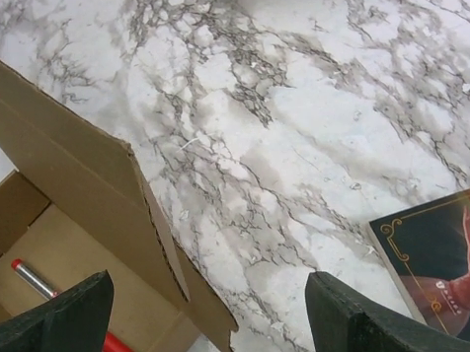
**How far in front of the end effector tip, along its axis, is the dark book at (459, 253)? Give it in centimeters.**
Around 7.6cm forward.

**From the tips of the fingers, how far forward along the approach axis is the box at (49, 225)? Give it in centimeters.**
About 13.4cm, forward only.

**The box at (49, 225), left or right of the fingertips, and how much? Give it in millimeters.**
140mm left, roughly.

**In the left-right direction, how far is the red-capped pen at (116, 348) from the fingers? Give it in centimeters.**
6.9cm left or so.

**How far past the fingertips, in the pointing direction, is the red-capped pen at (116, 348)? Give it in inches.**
Close to 1.1in.

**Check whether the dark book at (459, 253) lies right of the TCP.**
Yes.

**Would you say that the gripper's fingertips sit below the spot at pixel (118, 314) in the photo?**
No.

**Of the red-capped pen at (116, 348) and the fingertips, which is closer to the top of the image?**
The fingertips are closer to the top edge than the red-capped pen at (116, 348).

